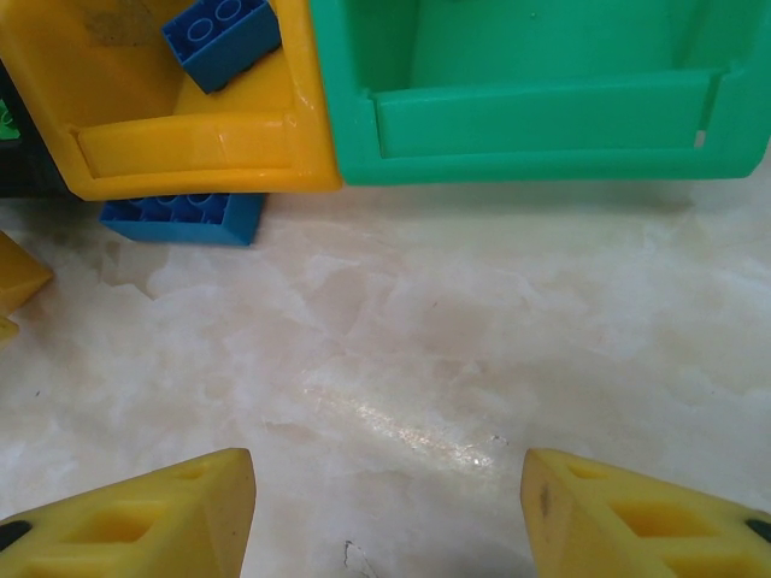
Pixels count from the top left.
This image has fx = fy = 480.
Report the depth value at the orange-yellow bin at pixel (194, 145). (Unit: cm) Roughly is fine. About 17 centimeters.
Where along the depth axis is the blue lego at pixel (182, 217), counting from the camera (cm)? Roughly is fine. It's roughly 19 centimeters from the lens.
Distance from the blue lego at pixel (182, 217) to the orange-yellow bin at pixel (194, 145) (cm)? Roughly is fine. About 4 centimeters.
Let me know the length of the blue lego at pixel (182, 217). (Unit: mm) About 68 millimeters, I think.
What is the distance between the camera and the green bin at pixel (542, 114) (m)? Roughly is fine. The depth is 0.13 meters.
